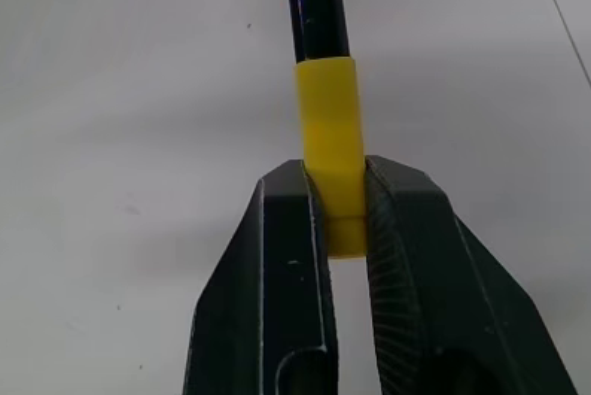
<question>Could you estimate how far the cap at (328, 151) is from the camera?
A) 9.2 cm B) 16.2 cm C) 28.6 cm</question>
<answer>A)</answer>
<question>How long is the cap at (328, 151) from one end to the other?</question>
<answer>3.1 cm</answer>
